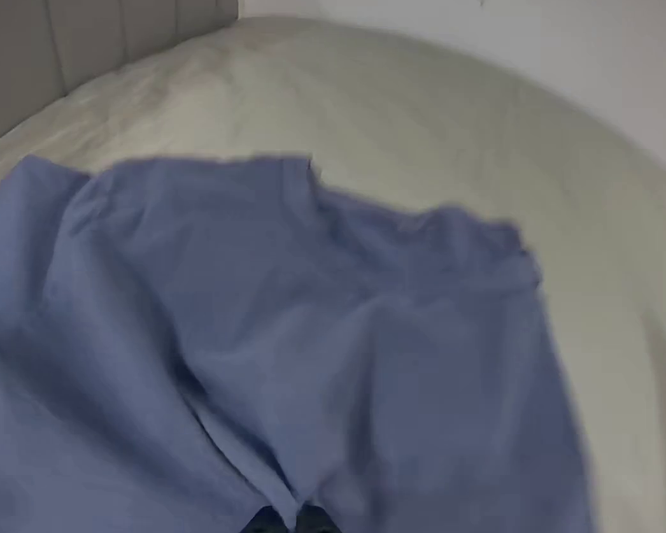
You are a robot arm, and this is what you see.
**What is the distance between the camera and the point at column 392, row 165? Measure in cm. Answer in a sentence.**
The camera sees the point at column 392, row 165 at a depth of 29.7 cm.

**From the camera's point of view, which is nearer: the point at column 442, row 181 or the point at column 100, row 221? Answer in a sentence.**
Between the point at column 100, row 221 and the point at column 442, row 181, the nearer to the camera turns out to be the point at column 100, row 221.

**Of the point at column 484, row 238 and the point at column 255, row 375, which one is farther from the camera? Answer in a sentence.**
Measured from the camera, the farther of the point at column 255, row 375 and the point at column 484, row 238 is the point at column 484, row 238.

